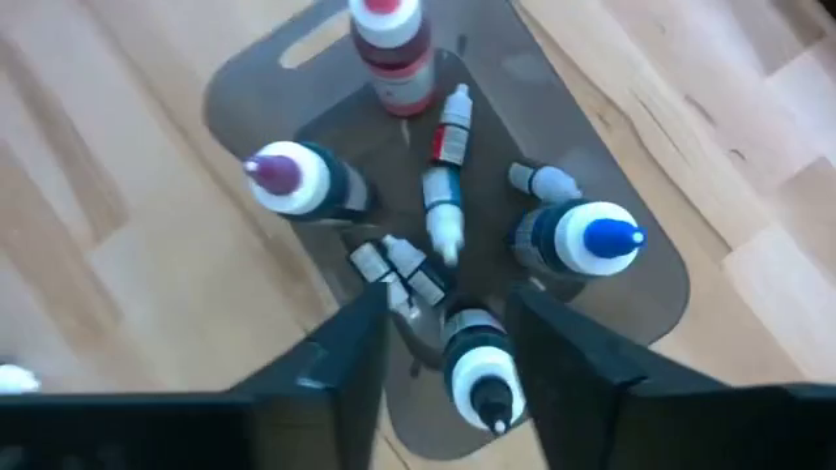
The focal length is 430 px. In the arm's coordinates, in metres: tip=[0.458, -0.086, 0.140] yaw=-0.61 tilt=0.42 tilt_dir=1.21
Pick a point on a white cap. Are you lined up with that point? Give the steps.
White cap: pixel (388, 22)
Spot straight below the gripper: (462, 276)
Gap right in the picture ~ -0.027 m
Gap up in the picture ~ 0.101 m
Picture right, in the arm's axes = (cos(yaw), sin(yaw)) = (cos(-0.61), sin(-0.61)) = (0.820, -0.573)
Picture up, in the arm's axes = (-sin(yaw), cos(yaw)) = (0.573, 0.820)
Move = gap right * picture right + gap up * picture up = -0.027 * (0.820, -0.573) + 0.101 * (0.573, 0.820) = (0.036, 0.098) m
New position = tip + move = (0.458, -0.086) + (0.036, 0.098) = (0.494, 0.012) m
Length of the move = sqrt(0.036**2 + 0.098**2) = 0.104 m
Lined up (within 0.02 m)? 0.104 >= 0.02, so no
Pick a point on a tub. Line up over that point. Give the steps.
Tub: pixel (653, 281)
Spot straight below the gripper: (462, 276)
Gap right in the picture ~ 0.113 m
Gap up in the picture ~ -0.003 m
Picture right, in the arm's axes = (cos(yaw), sin(yaw)) = (cos(-0.61), sin(-0.61)) = (0.820, -0.573)
Picture up, in the arm's axes = (-sin(yaw), cos(yaw)) = (0.573, 0.820)
Move = gap right * picture right + gap up * picture up = 0.113 * (0.820, -0.573) + (-0.003) * (0.573, 0.820) = (0.091, -0.067) m
New position = tip + move = (0.458, -0.086) + (0.091, -0.067) = (0.549, -0.153) m
Length of the move = sqrt(0.091**2 + (-0.067)**2) = 0.113 m
Lined up to begin with (within 0.02 m)? 0.113 >= 0.02, so no
